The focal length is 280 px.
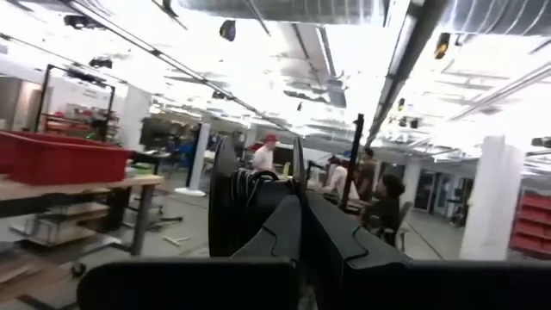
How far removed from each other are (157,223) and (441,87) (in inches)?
194.84

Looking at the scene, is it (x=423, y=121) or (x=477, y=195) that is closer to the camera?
(x=477, y=195)

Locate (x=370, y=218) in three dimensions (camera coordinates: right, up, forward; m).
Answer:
(1.006, -0.657, 2.995)

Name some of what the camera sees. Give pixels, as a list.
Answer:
- spool [296,186]

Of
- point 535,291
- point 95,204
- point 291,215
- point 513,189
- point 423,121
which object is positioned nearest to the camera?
point 535,291

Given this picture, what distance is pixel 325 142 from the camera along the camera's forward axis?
5846 mm

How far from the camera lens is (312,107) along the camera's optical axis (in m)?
5.88

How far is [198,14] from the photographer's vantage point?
304.7cm

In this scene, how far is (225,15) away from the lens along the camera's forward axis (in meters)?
2.95

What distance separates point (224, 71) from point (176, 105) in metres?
1.24

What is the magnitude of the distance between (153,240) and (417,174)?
5.07m

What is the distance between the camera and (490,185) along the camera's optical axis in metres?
4.71

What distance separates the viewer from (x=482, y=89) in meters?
4.36

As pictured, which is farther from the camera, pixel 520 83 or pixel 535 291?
pixel 520 83

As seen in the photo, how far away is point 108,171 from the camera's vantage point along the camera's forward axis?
1.63 metres

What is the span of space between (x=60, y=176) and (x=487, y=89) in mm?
5399

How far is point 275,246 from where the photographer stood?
64mm

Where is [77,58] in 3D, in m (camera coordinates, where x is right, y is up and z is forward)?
(-3.847, 1.914, 5.318)
